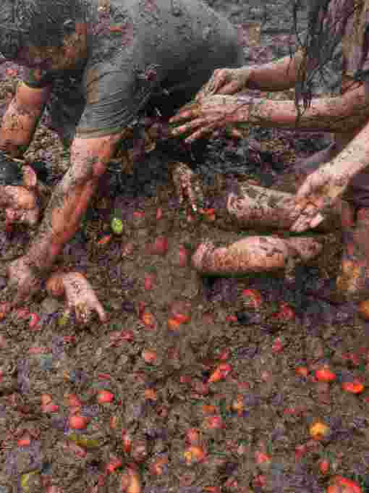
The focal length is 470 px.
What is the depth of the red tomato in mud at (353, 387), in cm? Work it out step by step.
Edges: (341, 386), (365, 386)
Physical size ~ 10.8 cm
Apparent size = 365 - 341 = 24 px
Depth = focal length * physical size / apparent size = 470 * 10.8 / 24 = 211.5 cm
